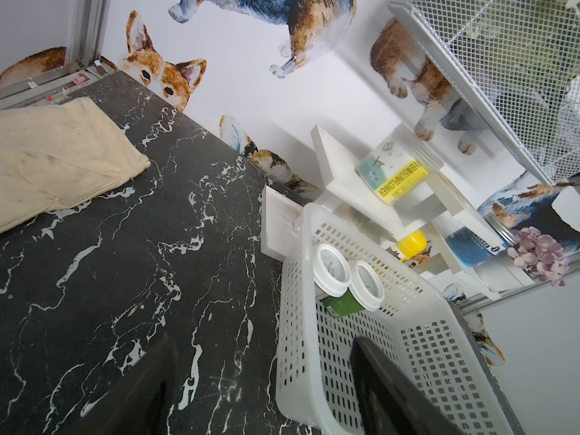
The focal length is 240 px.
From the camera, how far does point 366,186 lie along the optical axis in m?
0.379

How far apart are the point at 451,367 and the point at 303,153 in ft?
1.456

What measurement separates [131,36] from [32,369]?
49.1cm

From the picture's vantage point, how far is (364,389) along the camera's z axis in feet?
0.299

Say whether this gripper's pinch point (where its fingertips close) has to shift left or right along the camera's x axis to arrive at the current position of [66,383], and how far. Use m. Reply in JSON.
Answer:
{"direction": "left", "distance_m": 0.158}

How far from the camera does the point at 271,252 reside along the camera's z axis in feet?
1.281

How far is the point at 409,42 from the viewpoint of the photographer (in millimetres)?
429

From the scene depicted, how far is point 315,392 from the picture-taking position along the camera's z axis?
0.649 ft

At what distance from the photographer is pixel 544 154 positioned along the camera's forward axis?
41.7cm

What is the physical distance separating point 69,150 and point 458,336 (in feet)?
2.046

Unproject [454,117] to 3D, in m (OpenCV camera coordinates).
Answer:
(0.318, -0.183, 0.507)

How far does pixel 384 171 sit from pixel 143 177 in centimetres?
34.2

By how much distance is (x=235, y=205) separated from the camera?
0.411m

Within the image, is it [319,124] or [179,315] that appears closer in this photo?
[179,315]

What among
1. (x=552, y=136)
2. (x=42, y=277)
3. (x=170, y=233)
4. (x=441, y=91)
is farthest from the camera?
(x=441, y=91)

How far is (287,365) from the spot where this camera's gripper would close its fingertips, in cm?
19.9

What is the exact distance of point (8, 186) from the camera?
19.9cm

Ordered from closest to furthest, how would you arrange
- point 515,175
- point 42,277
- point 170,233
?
point 42,277, point 170,233, point 515,175

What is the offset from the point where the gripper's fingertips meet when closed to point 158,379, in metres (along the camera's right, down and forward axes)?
(-0.034, 0.002, -0.018)

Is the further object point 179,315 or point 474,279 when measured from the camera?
point 474,279

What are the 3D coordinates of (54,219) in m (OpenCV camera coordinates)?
(-0.234, 0.002, 0.219)

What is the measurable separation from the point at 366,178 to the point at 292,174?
23.1 cm

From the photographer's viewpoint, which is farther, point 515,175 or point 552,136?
point 515,175

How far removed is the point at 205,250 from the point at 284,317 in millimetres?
132

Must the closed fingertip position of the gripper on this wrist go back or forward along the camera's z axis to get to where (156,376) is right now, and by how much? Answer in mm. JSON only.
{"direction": "back", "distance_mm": 20}

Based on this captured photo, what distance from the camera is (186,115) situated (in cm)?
47.1

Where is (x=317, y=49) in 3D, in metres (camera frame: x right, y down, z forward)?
(0.045, -0.278, 0.432)
